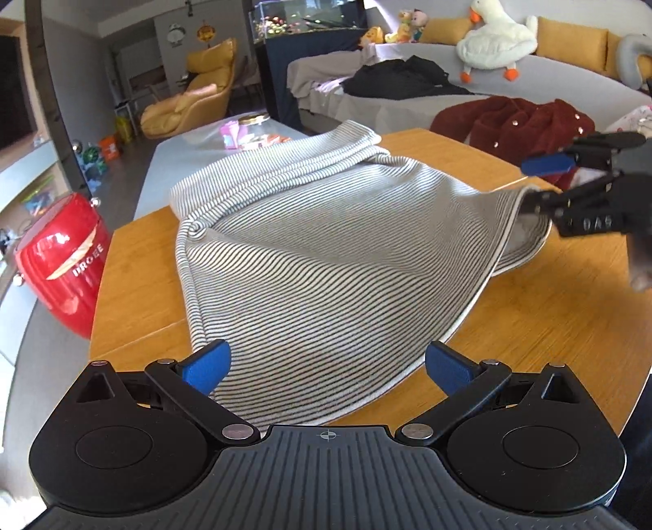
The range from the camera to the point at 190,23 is 394 centimetres.
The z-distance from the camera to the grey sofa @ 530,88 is 103 centimetres.
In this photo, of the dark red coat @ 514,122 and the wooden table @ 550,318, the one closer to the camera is the wooden table.
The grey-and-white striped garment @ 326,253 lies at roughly 27 centimetres from the camera.
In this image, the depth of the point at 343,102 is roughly 156 centimetres.
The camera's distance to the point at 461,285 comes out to 20 centimetres.
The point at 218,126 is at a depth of 141 centimetres.
